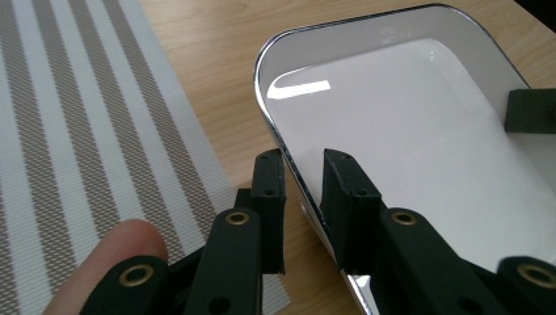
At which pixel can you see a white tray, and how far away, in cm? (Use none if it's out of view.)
[420, 124], 16 centimetres
